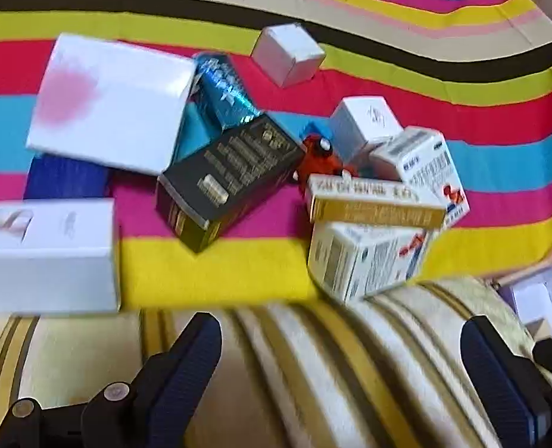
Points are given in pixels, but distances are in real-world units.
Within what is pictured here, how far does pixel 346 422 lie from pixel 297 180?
0.540 feet

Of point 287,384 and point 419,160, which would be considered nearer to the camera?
point 287,384

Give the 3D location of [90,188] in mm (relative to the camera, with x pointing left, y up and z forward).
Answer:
(98, 17, 173)

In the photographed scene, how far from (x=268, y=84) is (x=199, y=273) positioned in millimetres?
170

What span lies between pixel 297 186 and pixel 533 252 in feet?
0.91

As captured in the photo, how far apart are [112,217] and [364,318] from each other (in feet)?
0.44

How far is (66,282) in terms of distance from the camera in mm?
137

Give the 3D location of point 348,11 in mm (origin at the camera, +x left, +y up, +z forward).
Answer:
(-85, 278, 415)

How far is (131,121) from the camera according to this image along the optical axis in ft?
0.59

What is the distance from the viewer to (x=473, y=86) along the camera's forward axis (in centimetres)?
42.1

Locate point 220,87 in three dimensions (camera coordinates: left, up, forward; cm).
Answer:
(3.9, 8.9, 22.9)

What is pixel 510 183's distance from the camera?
358 millimetres

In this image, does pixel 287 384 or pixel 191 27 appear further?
pixel 191 27

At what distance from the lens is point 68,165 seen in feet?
0.56

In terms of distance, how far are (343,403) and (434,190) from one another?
0.15 meters

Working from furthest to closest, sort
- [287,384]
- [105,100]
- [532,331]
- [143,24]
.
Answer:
[532,331], [143,24], [105,100], [287,384]

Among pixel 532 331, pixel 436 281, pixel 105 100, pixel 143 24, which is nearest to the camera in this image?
pixel 105 100

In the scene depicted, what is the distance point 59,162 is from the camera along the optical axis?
170 millimetres

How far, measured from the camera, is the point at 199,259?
205mm

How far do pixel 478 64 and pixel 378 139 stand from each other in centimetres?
34.0

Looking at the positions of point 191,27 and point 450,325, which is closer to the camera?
point 450,325

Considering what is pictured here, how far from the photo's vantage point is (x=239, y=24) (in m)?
0.32

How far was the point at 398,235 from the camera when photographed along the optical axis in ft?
0.63
